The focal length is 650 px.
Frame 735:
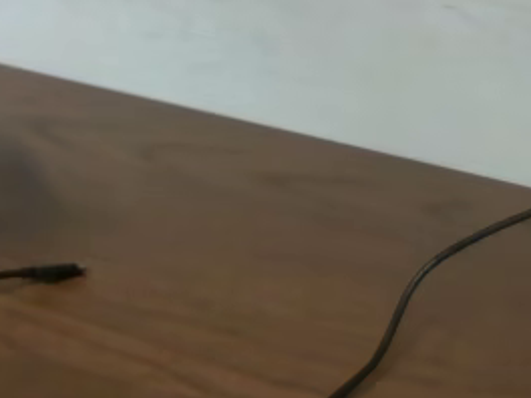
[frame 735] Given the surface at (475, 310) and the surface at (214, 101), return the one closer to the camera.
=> The surface at (475, 310)
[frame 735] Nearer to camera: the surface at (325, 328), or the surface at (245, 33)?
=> The surface at (325, 328)
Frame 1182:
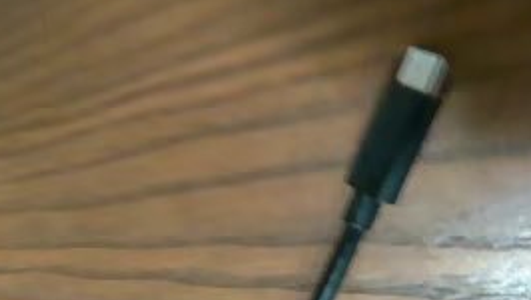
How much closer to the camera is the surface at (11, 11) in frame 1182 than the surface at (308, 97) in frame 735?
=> 428 mm
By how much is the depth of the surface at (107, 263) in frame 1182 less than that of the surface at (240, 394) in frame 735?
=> 141 mm
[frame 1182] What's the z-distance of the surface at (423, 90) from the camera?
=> 132 mm
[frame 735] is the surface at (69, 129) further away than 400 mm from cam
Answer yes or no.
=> Yes
